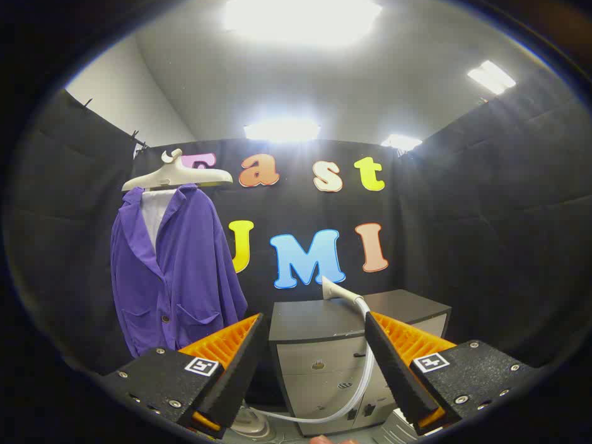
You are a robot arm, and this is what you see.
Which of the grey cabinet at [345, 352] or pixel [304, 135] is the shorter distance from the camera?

grey cabinet at [345, 352]

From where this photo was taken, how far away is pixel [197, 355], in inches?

3.1

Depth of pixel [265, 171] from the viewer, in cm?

115.0

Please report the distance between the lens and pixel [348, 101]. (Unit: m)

2.281

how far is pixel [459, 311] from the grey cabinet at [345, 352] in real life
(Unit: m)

0.686

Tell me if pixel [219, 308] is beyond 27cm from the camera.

Yes.

